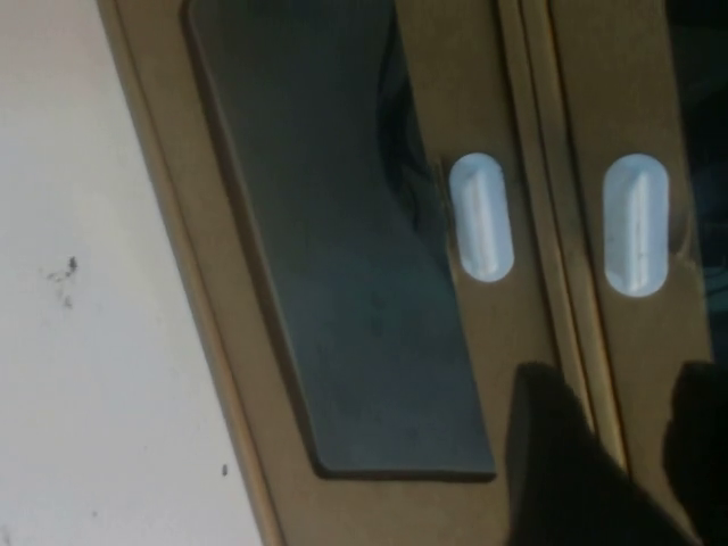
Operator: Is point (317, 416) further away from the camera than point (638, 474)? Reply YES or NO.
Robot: YES.
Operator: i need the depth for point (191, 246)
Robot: I'd say 26.6 centimeters.
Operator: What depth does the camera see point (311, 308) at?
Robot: Its depth is about 24.8 centimeters.
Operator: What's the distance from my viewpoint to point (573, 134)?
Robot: Maybe 18.9 centimeters.
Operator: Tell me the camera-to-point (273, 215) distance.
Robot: Somewhere near 24.3 centimeters.
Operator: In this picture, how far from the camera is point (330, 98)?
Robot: Maybe 21.9 centimeters.
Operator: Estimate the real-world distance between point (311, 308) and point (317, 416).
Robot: It's about 4.4 centimeters.
